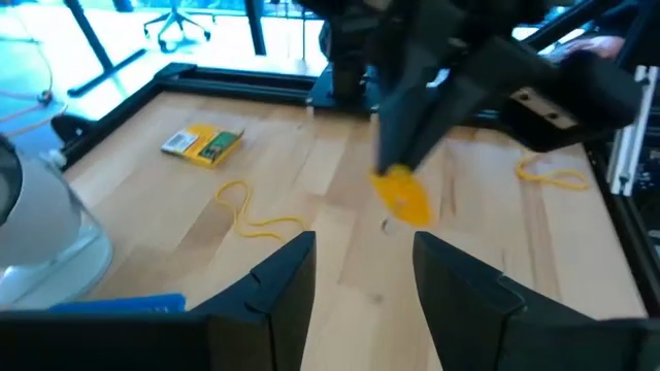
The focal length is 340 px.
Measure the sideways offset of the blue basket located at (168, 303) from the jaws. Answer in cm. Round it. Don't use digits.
fifteen centimetres to the left
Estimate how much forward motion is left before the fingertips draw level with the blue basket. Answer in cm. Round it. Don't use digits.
thirteen centimetres
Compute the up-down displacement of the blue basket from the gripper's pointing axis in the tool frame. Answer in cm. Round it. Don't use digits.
thirteen centimetres down
